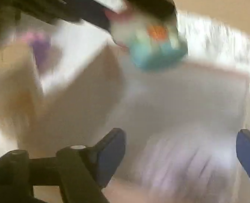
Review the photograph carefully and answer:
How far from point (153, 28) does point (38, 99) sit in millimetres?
218

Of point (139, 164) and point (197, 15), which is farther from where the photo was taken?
point (197, 15)

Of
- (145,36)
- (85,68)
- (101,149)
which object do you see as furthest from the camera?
(85,68)

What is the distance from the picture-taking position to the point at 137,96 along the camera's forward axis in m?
0.378

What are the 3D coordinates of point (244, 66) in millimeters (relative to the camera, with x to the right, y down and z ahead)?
(168, -47, 364)

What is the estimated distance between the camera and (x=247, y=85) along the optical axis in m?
0.291

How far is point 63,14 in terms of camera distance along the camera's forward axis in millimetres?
160

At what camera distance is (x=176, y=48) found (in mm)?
144

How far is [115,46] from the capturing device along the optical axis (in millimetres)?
359

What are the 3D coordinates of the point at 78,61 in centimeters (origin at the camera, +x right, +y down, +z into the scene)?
(-7.1, -5.8, 40.9)

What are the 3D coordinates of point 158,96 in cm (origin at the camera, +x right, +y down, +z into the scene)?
(4.6, -0.7, 37.5)

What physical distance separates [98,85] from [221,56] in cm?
17.8

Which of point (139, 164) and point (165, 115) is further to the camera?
point (165, 115)

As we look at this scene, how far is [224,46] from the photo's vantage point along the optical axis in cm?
36.7

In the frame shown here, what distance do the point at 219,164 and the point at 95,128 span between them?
0.496ft

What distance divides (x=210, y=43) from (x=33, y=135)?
10.38 inches

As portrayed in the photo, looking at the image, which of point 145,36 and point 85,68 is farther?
point 85,68

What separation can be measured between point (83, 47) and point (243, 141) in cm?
33.2

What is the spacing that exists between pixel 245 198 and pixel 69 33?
13.27 inches

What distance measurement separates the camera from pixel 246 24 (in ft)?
1.127

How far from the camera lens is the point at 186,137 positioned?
1.058ft

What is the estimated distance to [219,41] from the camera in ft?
1.207

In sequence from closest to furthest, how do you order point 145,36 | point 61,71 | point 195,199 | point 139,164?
1. point 145,36
2. point 195,199
3. point 139,164
4. point 61,71
